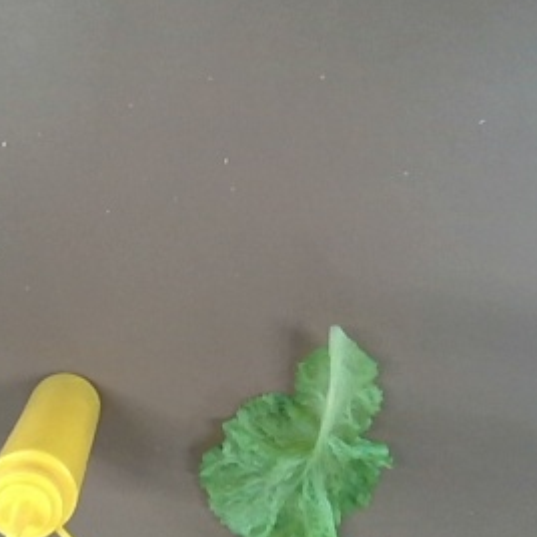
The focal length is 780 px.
1. If the arms must not cross, with one working from the image's left and the other from its right, which object goes to the left arm, the green lettuce leaf or the yellow squeeze bottle @ (35,477)?
the yellow squeeze bottle
2. Suppose the robot picks up the green lettuce leaf, then the yellow squeeze bottle @ (35,477). Which way does its hand move between the picks, left or right?
left
